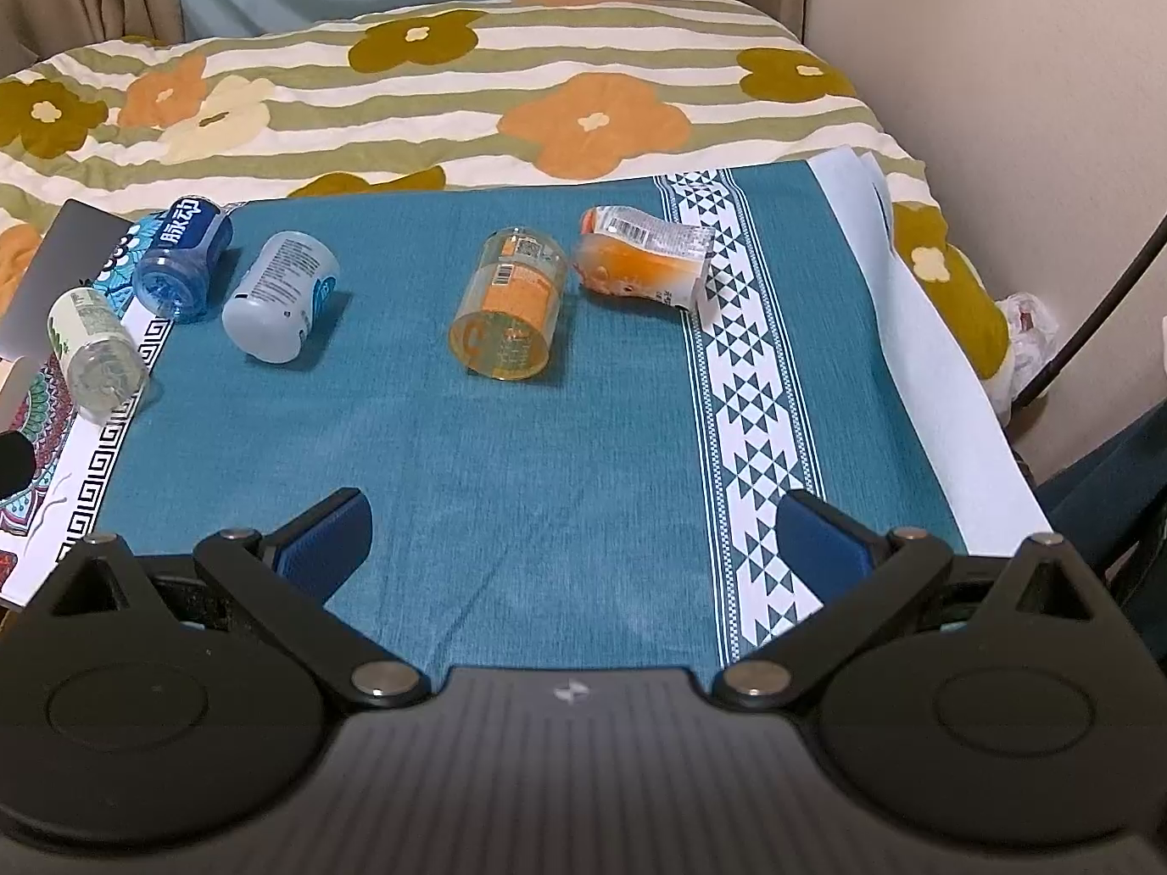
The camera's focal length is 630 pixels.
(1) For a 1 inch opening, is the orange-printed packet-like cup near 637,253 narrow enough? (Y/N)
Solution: N.
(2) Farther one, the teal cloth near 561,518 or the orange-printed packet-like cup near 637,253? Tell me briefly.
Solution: The orange-printed packet-like cup, it's more distant.
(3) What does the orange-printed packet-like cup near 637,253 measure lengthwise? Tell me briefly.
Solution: I'd guess 3.3 inches.
